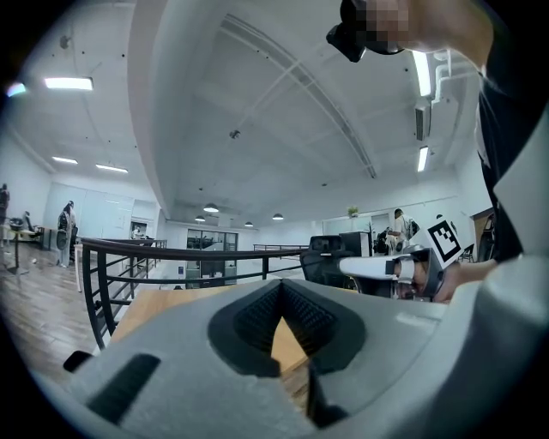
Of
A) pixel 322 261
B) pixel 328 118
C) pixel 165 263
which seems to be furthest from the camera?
pixel 165 263

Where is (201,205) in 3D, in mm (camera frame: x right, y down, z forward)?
(-4385, -664, 6636)

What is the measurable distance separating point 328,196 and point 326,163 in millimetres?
1826

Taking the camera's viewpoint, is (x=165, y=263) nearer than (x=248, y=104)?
No

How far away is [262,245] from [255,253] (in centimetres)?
582.2

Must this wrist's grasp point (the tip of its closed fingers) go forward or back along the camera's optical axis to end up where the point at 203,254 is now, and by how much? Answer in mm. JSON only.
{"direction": "forward", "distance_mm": 819}

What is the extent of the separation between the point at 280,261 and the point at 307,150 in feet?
16.01

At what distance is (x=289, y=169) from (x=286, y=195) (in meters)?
2.00

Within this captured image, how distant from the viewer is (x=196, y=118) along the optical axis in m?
2.26

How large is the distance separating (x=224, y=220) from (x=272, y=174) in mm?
3743

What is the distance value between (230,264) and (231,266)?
0.379 feet

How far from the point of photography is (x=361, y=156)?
11.658 feet

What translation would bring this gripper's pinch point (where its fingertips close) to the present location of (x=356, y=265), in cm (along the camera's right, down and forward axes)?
(9.5, 1.2, 4.4)

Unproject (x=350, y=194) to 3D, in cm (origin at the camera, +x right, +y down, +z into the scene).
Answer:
(302.5, -98.2, 511.4)

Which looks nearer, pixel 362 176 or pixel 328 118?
pixel 328 118

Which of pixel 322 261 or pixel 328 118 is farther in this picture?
pixel 328 118

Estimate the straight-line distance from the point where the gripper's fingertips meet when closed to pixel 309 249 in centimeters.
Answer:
125.1

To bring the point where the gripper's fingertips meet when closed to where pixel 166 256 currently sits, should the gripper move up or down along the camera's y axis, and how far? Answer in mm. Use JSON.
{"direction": "down", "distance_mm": 234}

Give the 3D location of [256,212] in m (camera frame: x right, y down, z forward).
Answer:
(-1.330, -0.295, 7.607)

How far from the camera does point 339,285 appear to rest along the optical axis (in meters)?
1.16

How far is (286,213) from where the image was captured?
264.51 inches

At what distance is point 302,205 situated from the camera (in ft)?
20.64

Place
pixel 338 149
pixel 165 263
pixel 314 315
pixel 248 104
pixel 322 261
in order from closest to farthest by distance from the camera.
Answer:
pixel 314 315, pixel 322 261, pixel 248 104, pixel 338 149, pixel 165 263

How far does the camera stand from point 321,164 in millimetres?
4258

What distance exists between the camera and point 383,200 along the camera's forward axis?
4269mm

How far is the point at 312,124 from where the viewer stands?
2.73 meters

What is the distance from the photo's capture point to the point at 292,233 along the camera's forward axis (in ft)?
20.93
